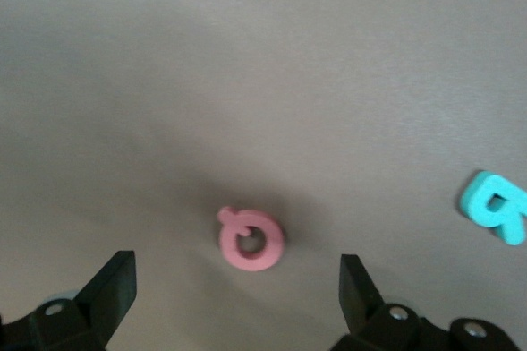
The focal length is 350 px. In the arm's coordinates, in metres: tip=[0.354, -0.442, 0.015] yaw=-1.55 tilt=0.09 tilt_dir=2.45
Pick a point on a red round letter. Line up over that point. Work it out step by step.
Red round letter: pixel (250, 240)
Where the gripper would land: (243, 252)
Error right in the picture ≈ 0.004 m
Error up in the picture ≈ 0.005 m
Picture right, in the arm's axes = (cos(yaw), sin(yaw)) = (cos(-1.55), sin(-1.55)) = (0.021, -1.000)
Picture up, in the arm's axes = (-sin(yaw), cos(yaw)) = (1.000, 0.021)
Move = error right × picture right + error up × picture up = 0.004 × (0.021, -1.000) + 0.005 × (1.000, 0.021) = (0.005, -0.004) m
Target = tip + move = (0.354, -0.442) + (0.005, -0.004) = (0.359, -0.446) m
Length of the move = √(0.005² + (-0.004)²) = 0.006 m
Already lined up (within 0.02 m)? 0.006 < 0.02, so yes
